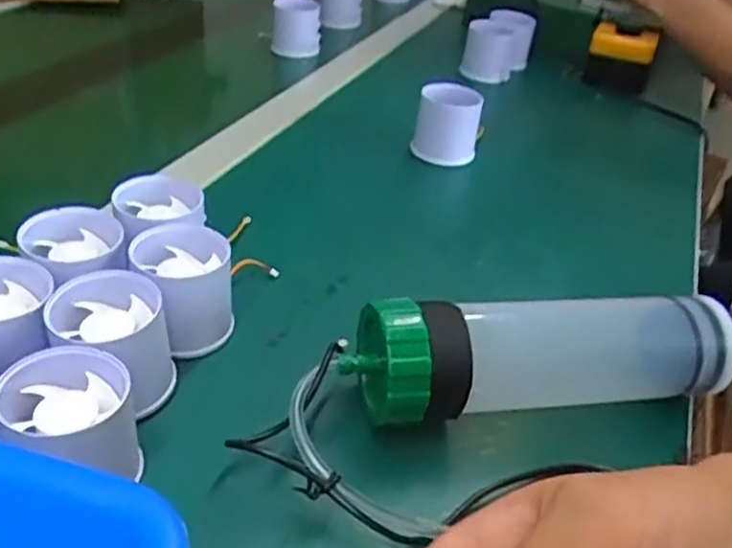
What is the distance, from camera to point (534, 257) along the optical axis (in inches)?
38.95

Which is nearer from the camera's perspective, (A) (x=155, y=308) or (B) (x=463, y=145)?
(A) (x=155, y=308)

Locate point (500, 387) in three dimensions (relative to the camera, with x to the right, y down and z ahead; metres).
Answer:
(0.068, 0.057, 0.370)

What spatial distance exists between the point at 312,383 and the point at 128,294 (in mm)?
101

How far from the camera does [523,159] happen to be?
85.5 centimetres

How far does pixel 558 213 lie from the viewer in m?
0.909

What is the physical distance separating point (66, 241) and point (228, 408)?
0.129 metres

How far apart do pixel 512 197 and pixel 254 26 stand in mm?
816

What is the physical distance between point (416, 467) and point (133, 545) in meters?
0.183

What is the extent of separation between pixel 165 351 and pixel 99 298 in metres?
0.041

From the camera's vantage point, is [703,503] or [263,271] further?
[263,271]

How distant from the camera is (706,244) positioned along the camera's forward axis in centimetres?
174.1

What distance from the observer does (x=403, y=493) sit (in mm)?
357

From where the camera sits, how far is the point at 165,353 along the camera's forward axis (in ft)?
1.195

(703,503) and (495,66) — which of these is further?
(495,66)

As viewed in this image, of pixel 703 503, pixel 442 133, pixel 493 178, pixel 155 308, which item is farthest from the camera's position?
pixel 493 178

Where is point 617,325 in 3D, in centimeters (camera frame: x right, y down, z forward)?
(12.8, 2.6, 37.4)

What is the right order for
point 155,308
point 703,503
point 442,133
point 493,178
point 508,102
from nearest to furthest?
point 703,503
point 155,308
point 442,133
point 508,102
point 493,178

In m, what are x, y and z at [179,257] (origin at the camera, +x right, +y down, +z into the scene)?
(-0.103, -0.009, 0.406)

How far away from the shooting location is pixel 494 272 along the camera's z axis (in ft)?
3.423

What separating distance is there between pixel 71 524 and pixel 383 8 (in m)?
1.000

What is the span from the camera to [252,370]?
1.297 ft

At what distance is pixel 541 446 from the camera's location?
366mm
